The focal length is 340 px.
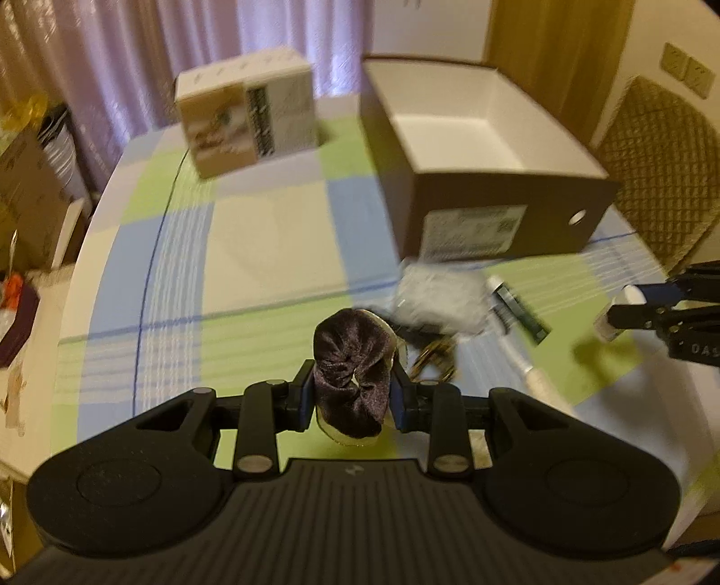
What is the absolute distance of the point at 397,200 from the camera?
0.32 metres

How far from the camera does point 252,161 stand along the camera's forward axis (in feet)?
1.45

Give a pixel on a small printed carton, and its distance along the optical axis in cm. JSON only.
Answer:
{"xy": [248, 113], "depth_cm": 37.9}

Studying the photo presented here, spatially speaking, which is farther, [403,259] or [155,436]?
[403,259]

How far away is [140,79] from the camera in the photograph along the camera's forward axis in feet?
3.17

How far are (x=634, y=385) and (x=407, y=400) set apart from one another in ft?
1.06

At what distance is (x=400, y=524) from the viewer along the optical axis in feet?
0.15

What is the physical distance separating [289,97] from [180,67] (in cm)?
110.7

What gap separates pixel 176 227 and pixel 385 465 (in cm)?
40.5

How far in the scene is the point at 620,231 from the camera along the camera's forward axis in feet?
1.27

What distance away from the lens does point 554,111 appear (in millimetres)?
716

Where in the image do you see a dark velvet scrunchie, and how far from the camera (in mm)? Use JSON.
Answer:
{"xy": [351, 356], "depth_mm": 132}

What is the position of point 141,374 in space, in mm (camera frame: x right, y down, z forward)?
(-200, 83, 263)

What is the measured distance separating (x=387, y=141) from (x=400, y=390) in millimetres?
295

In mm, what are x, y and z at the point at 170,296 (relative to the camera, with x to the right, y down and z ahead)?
(-193, 10, 316)

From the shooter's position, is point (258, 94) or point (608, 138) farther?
point (608, 138)

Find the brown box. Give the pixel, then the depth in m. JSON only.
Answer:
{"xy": [495, 198], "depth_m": 0.272}

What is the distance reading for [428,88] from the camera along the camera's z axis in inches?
19.42

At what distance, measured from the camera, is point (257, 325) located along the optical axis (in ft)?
0.98

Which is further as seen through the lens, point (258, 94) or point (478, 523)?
point (258, 94)
